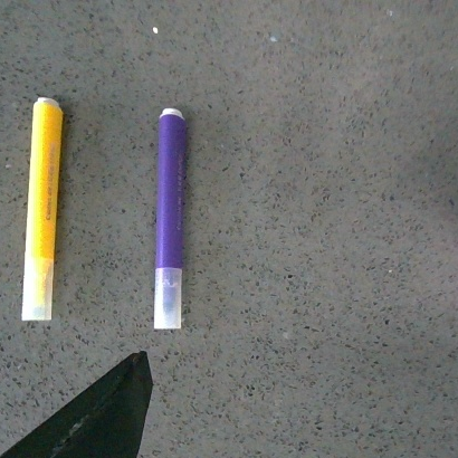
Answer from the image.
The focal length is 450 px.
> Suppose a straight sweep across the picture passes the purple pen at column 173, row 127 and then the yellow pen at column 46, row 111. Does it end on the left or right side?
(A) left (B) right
A
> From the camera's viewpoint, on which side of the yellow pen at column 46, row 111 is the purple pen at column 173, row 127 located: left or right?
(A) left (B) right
B
